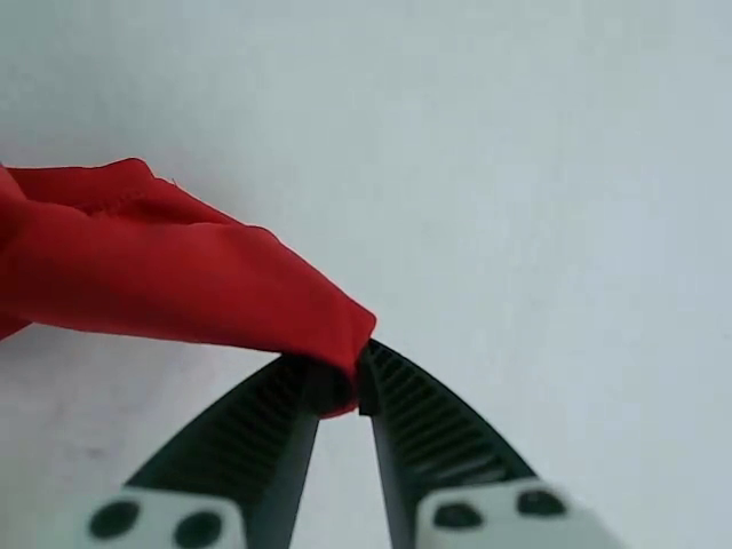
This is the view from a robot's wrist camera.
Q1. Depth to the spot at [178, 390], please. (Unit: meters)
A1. 0.200

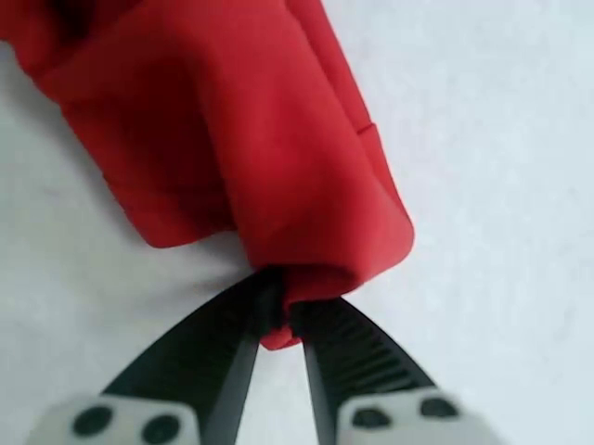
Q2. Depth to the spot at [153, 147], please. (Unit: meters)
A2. 0.107

